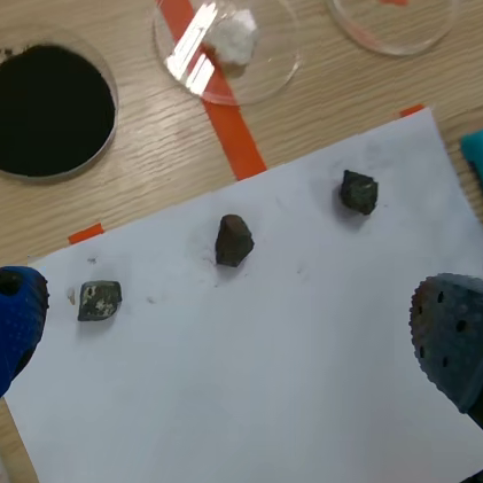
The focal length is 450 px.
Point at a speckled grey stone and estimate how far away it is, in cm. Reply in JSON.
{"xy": [99, 300], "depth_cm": 22.0}
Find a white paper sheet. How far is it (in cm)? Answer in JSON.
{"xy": [266, 403], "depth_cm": 24.9}
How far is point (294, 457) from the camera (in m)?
0.247
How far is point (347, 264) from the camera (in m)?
0.265
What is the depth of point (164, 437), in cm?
23.9
